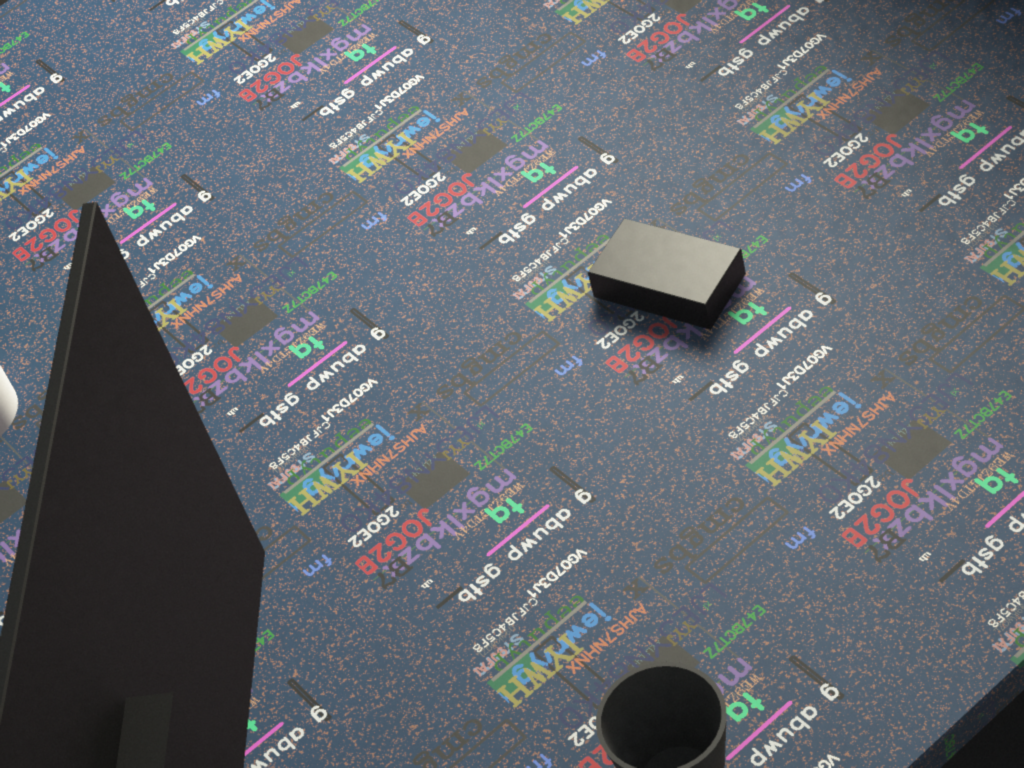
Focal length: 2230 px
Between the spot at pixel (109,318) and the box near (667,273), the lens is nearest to the spot at pixel (109,318).
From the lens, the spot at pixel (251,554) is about 4.6 ft away.
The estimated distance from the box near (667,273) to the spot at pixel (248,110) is 1.5 ft.
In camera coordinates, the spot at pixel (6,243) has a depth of 5.9 ft.
